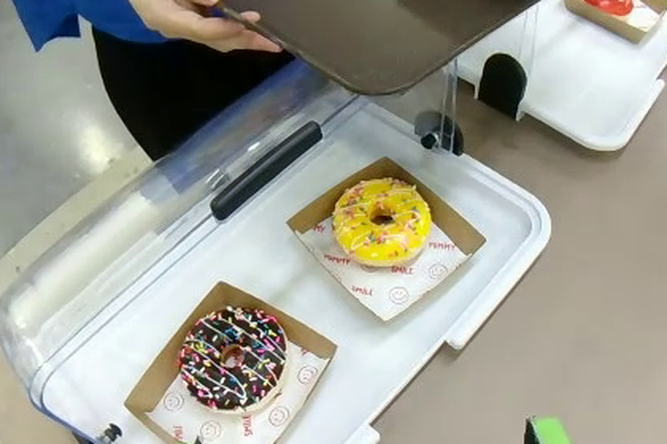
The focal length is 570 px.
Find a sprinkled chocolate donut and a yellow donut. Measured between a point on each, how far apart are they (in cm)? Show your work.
Sprinkled chocolate donut: at (231, 362), depth ≈ 46.3 cm
Yellow donut: at (380, 216), depth ≈ 54.7 cm
Offset in the image plane ≈ 18.0 cm
Depth offset = 54.7 − 46.3 = 8.4 cm
Distance = √(offset in the image plane² + depth offset²) = √(18.0² + 8.4²) = 19.9 cm
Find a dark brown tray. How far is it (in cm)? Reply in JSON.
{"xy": [375, 2], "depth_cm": 43.1}
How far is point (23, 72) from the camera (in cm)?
219.7
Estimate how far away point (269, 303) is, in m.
0.531
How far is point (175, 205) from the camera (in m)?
0.560
